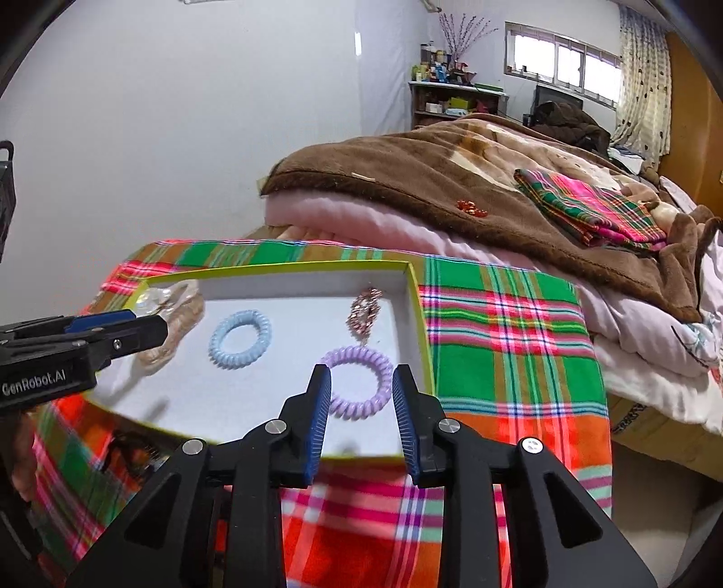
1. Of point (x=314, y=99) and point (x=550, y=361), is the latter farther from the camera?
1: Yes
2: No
2
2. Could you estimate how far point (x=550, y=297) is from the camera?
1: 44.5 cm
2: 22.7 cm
2
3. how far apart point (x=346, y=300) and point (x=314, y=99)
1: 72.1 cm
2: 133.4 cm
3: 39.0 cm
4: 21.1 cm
2
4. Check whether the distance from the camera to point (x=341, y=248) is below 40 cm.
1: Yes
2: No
1
